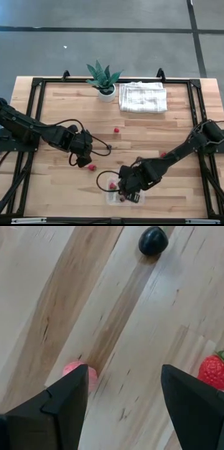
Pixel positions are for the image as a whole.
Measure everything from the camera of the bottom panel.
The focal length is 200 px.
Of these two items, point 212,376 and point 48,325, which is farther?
point 48,325

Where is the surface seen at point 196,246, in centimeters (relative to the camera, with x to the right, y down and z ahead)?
(8.3, -9.0, 19.8)

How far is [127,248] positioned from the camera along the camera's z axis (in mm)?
198

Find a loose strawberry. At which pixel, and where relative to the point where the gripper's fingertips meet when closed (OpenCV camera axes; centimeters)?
(219, 370), offset (8.1, 0.7, 5.9)

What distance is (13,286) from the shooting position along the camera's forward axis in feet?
0.65

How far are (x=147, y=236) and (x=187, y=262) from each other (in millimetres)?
49

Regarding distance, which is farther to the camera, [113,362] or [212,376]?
[113,362]

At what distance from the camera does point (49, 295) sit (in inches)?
7.80

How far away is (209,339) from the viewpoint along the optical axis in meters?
0.20

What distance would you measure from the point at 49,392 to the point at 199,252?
0.645ft

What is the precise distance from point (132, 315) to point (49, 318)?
81 mm

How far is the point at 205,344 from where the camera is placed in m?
0.20

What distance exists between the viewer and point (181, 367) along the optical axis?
0.20m

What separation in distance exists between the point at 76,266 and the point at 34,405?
16.5 cm

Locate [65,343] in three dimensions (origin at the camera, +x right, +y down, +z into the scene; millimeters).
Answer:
(-46, 5, 197)

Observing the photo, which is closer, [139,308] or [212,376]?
[212,376]

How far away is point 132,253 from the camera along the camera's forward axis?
0.651 feet

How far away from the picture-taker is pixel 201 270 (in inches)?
7.79
